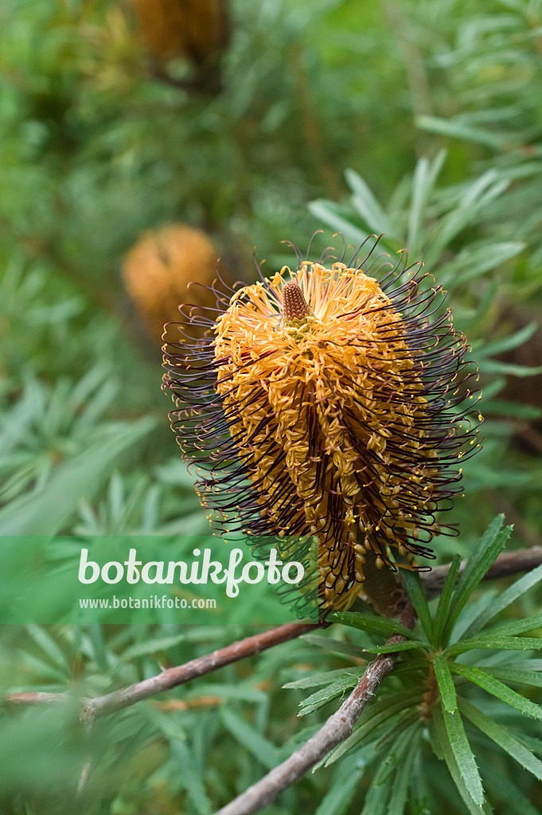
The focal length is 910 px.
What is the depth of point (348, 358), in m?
0.265
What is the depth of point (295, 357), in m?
0.267
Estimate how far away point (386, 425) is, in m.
0.268
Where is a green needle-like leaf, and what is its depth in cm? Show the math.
Position in the image: (477, 567)
Endpoints: (443, 634), (502, 515)
Size in the image = sqrt((502 - 443)**2 + (634 - 515)**2) = 133 px
True size ~ 4.0 cm
Depth = focal length * true size / size in the image = 910 * 4.0 / 133 = 27.4 cm
